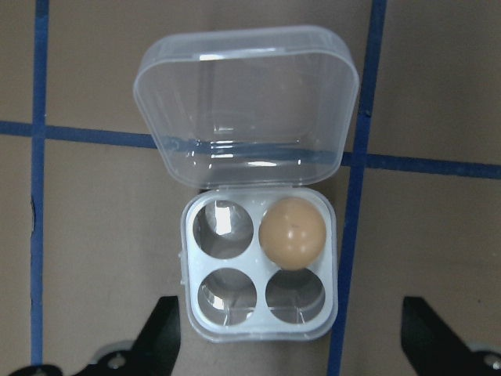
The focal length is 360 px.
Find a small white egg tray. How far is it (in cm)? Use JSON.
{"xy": [261, 324], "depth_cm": 24.9}
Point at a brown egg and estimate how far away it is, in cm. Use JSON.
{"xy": [293, 225], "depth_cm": 21.3}
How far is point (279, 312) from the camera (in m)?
0.256
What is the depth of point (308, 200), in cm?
23.4
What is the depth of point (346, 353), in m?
0.281
